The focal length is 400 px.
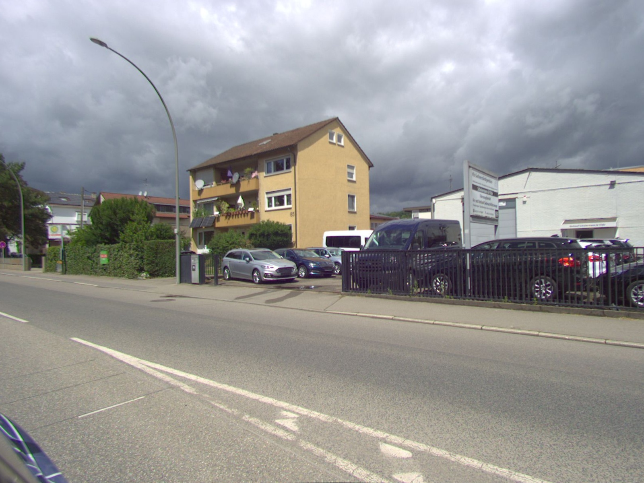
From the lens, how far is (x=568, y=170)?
2630 centimetres

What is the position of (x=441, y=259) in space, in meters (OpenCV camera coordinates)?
(3.24, 0.48, 10.75)

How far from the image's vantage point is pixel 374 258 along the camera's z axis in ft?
40.0

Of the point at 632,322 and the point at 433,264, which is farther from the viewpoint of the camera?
the point at 433,264

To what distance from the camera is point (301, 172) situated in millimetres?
30896

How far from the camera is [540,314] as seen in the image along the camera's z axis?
27.3 feet

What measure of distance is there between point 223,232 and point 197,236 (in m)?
3.29

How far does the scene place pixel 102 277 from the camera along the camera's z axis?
24625 millimetres

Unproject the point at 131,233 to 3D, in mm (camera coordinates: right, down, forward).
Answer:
(-10280, -444, 22207)

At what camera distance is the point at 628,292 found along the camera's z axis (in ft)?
28.7

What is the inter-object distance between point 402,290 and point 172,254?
1494 centimetres

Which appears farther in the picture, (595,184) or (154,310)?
(595,184)

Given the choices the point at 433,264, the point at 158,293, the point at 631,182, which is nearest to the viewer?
the point at 433,264

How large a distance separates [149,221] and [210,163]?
14038mm

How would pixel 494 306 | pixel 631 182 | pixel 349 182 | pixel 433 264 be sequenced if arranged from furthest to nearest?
pixel 349 182 > pixel 631 182 > pixel 433 264 > pixel 494 306

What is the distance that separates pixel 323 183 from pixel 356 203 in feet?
15.6

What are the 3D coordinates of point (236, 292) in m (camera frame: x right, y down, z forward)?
(-3.09, 1.82, 14.83)

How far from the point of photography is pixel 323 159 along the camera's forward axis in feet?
108

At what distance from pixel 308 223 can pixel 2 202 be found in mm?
33050

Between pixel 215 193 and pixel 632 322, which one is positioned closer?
pixel 632 322

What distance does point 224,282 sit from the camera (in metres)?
18.4

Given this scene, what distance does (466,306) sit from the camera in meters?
9.72

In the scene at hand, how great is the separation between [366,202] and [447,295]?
27.7m
